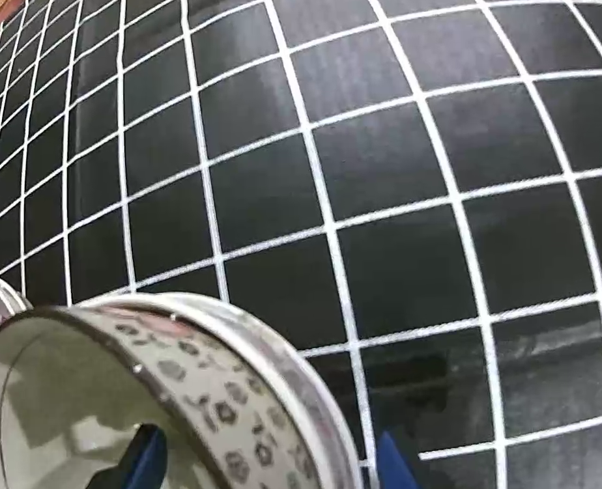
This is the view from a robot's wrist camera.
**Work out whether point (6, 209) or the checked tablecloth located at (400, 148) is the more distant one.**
point (6, 209)

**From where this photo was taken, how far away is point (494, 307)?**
5.5 inches

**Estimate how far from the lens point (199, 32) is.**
8.3 inches

